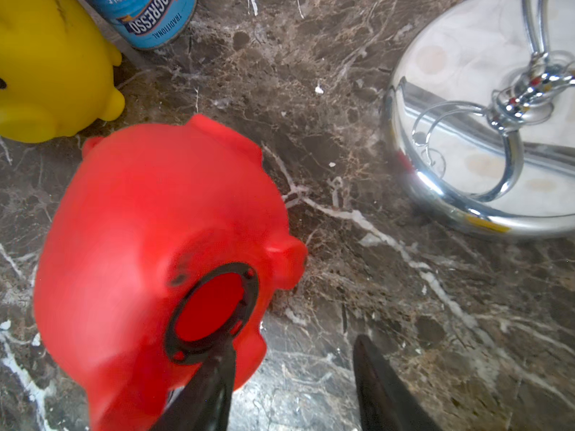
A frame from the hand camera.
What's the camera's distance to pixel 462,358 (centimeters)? 13.5
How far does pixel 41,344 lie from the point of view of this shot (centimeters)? 20.4
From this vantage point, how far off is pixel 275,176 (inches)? 7.1
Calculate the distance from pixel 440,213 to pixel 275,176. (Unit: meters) 0.110
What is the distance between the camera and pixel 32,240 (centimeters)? 22.5
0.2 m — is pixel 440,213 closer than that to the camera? yep
